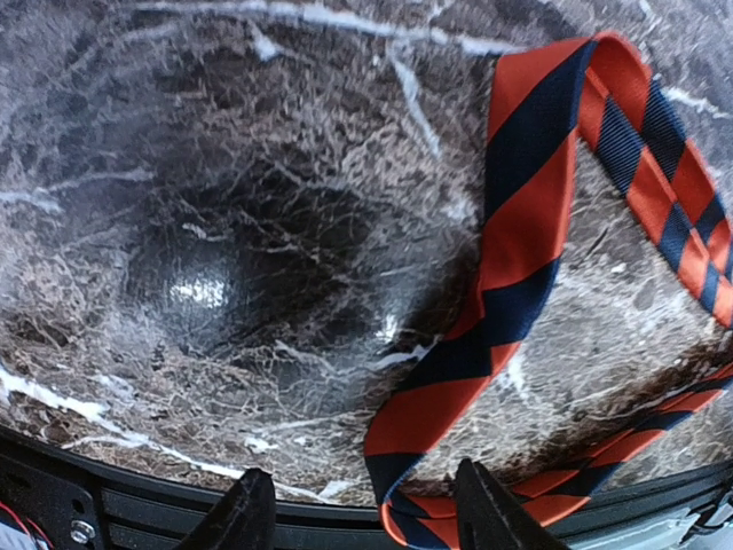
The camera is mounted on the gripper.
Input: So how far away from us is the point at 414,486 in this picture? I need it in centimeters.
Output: Roughly 16 cm
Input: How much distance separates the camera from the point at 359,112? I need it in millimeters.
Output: Roughly 114 mm
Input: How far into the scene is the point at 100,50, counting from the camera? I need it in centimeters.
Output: Roughly 9 cm
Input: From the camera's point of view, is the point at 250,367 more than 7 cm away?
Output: Yes
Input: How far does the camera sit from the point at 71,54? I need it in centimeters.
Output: Roughly 9 cm
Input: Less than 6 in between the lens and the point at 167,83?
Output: Yes
